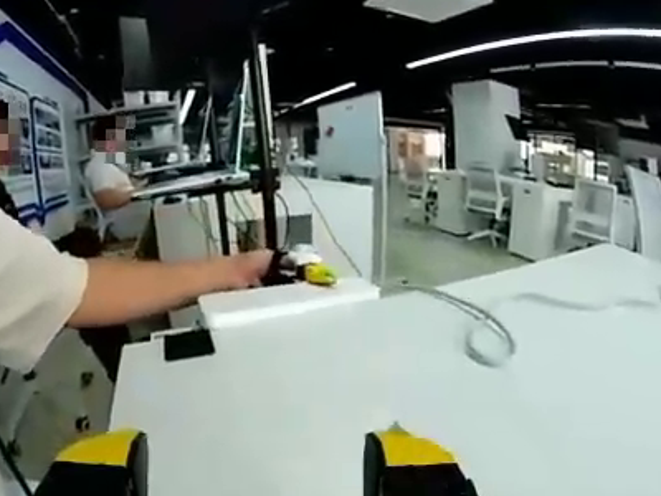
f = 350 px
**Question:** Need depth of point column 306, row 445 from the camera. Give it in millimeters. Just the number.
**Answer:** 200

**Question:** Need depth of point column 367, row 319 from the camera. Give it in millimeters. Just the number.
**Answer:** 380

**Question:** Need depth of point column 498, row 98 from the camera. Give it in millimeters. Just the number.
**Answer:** 5165

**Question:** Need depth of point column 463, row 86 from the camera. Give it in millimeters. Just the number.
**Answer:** 5433

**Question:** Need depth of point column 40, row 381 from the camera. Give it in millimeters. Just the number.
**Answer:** 1171

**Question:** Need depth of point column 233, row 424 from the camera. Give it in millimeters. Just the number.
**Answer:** 215

